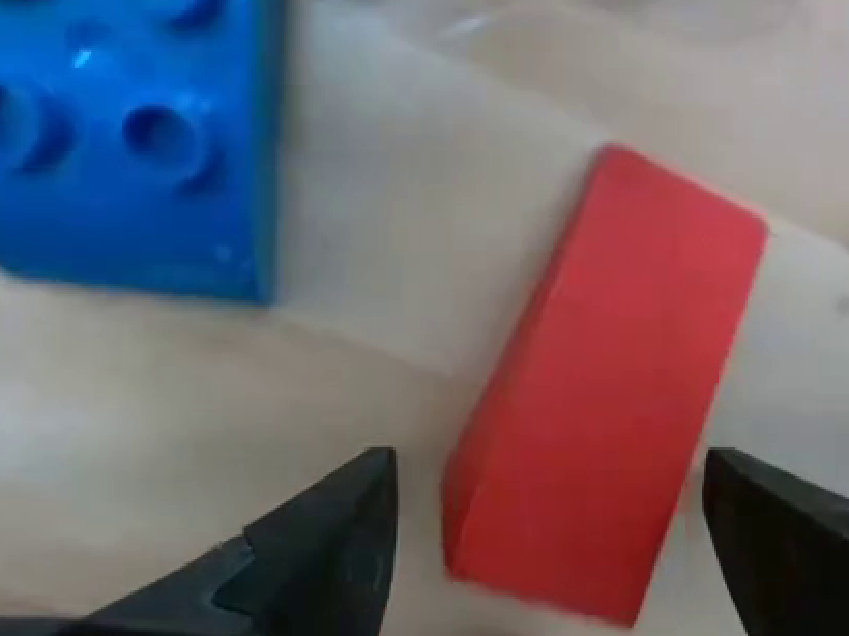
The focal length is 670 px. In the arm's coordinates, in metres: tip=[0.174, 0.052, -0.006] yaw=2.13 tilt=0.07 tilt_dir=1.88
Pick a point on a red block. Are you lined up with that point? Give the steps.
Red block: at (609, 386)
Where the gripper would land: (564, 476)
Gap right in the picture ≈ 0.004 m
Gap up in the picture ≈ 0.018 m
Picture right, in the arm's axes = (cos(yaw), sin(yaw)) = (cos(2.13), sin(2.13)) = (-0.531, 0.848)
Picture up, in the arm's axes = (-sin(yaw), cos(yaw)) = (-0.848, -0.531)
Move = gap right * picture right + gap up * picture up = 0.004 * (-0.531, 0.848) + 0.018 * (-0.848, -0.531) = (-0.017, -0.006) m
Goal = tip + move = (0.174, 0.052) + (-0.017, -0.006) = (0.157, 0.046) m
Length of the move = sqrt((-0.017)^2 + (-0.006)^2) = 0.018 m
Lined up (within 0.02 m)? 0.018 < 0.02, so yes
